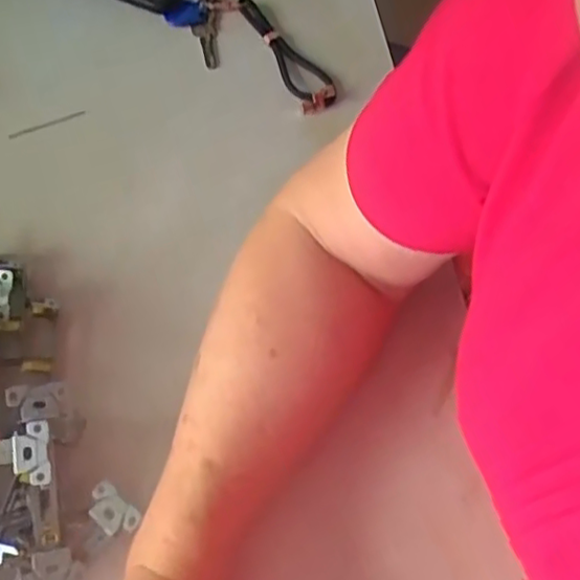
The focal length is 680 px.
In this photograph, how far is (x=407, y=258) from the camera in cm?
39.7

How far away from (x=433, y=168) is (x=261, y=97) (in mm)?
259

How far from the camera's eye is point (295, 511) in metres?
0.388

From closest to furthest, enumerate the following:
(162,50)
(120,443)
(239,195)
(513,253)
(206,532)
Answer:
(513,253)
(206,532)
(120,443)
(239,195)
(162,50)

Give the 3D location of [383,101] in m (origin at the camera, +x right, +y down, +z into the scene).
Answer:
(0.048, -0.096, 0.343)

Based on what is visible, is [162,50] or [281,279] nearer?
[281,279]

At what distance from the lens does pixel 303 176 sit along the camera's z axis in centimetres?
40.7

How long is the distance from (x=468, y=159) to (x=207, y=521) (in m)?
0.219

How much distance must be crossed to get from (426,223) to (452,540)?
0.190 metres

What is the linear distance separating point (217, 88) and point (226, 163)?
0.074 meters

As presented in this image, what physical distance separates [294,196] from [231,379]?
0.115m

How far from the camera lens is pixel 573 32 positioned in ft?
0.785

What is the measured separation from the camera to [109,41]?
586mm

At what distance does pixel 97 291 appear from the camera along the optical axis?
462 millimetres

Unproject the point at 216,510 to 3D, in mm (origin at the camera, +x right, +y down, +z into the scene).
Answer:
(-38, 113, 348)

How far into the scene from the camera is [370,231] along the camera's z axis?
0.383 m

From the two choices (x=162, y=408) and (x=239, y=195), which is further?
(x=239, y=195)

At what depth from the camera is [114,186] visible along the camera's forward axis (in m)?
0.580

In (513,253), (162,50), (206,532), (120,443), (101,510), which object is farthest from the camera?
(162,50)

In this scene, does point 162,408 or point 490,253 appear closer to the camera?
point 490,253

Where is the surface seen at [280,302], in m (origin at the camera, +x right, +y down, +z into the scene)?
(-0.006, 0.007, 0.381)

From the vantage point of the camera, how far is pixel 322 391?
0.396 metres

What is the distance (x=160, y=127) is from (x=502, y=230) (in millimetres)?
370
